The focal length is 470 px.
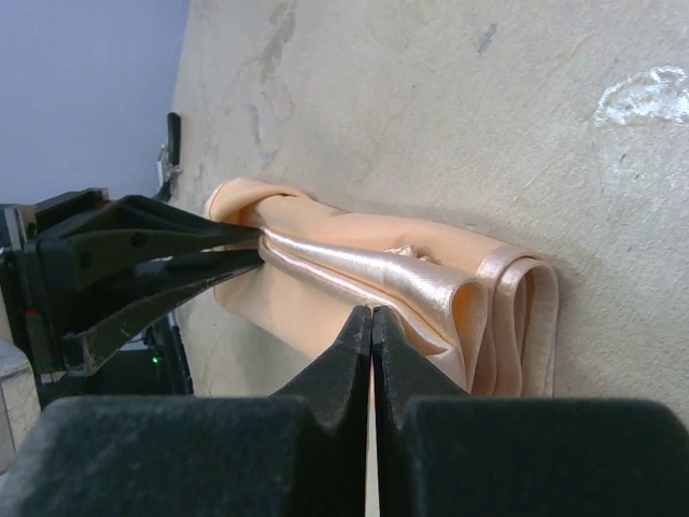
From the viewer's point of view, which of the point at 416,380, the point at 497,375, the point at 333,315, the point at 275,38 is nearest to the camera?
the point at 416,380

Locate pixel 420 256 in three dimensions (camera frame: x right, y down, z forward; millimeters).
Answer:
(28, -1, 168)

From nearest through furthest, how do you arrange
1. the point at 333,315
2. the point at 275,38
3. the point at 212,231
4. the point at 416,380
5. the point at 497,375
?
the point at 416,380 → the point at 497,375 → the point at 333,315 → the point at 212,231 → the point at 275,38

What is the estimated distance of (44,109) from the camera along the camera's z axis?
0.589m

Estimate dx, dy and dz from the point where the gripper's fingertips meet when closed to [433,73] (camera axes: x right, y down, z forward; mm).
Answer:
(25, -89, 30)

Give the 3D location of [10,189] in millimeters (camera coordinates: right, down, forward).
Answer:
(-430, -89, 629)

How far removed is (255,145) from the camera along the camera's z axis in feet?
1.108

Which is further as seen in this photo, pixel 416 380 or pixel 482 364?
pixel 482 364

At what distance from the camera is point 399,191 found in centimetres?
19.3

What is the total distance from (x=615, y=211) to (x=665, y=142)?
20 millimetres

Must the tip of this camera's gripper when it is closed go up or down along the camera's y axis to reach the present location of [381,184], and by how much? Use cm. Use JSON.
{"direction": "up", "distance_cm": 5.0}

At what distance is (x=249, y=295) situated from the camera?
0.967 feet

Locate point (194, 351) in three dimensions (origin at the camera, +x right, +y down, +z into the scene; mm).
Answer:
(-144, 90, 458)

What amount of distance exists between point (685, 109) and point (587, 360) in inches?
2.60

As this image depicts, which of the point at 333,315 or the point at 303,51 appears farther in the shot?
the point at 303,51

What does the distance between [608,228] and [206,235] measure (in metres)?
0.207

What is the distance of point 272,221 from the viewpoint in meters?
0.269

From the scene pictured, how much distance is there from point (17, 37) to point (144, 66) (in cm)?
12.6

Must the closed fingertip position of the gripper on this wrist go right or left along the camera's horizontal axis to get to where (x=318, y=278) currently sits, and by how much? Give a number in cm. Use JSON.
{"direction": "left", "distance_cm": 2.1}

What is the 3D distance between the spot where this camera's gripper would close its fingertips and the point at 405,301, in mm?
13

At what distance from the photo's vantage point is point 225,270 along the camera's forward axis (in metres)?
0.276

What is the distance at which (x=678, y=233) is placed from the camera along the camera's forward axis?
0.103 metres

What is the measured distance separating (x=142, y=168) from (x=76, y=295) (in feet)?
1.652

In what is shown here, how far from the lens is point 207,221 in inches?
10.93

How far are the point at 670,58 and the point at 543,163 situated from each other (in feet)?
0.130

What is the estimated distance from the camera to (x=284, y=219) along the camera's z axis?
25.6 centimetres

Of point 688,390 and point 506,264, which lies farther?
point 506,264
